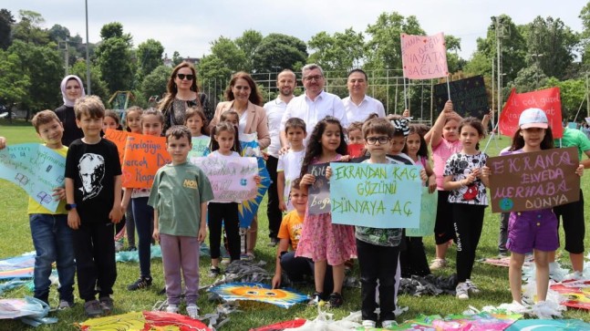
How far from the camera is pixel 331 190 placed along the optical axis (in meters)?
4.96

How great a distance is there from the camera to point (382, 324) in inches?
188

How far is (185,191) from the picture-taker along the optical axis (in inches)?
206

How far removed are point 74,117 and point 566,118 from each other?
59.8 metres

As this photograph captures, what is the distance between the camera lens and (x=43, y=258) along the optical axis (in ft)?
17.3

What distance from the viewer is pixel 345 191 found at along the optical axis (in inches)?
194

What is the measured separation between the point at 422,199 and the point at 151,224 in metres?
3.01

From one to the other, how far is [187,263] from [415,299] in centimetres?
226

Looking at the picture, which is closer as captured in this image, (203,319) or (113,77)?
(203,319)

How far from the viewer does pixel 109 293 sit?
17.8ft

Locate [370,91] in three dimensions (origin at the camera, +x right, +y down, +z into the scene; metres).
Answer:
(6.88, -6.71, 51.91)

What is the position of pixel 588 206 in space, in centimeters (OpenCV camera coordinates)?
(608, 85, 1183)

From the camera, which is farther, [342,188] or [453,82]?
[453,82]

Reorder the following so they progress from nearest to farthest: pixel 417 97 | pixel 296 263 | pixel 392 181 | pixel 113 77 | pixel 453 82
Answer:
pixel 392 181 < pixel 296 263 < pixel 453 82 < pixel 417 97 < pixel 113 77

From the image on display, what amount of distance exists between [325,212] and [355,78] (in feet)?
7.81

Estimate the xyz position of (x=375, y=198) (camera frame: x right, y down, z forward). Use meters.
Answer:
(0.67, 0.27, 4.77)

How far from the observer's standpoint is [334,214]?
496cm

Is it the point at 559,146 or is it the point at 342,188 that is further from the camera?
the point at 559,146

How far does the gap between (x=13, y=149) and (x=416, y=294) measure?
13.6ft

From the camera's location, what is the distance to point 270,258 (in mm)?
7449

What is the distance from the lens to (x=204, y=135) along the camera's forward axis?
7.04 meters

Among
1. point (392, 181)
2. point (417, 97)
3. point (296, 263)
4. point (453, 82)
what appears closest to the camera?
point (392, 181)

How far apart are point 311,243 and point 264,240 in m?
3.20
